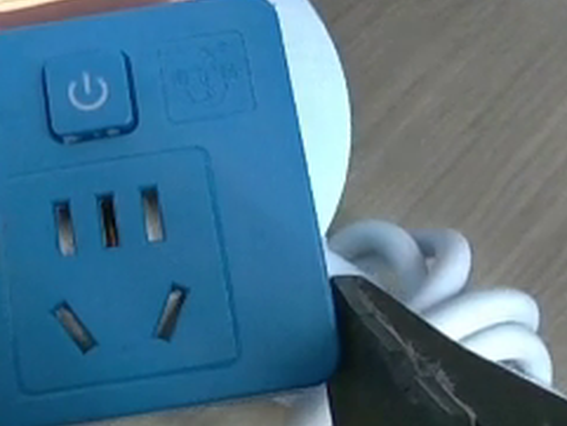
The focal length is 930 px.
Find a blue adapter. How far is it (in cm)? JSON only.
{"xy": [114, 229], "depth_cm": 12.9}
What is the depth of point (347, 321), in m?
0.132
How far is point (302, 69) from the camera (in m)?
0.191
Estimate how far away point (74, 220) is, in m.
0.127
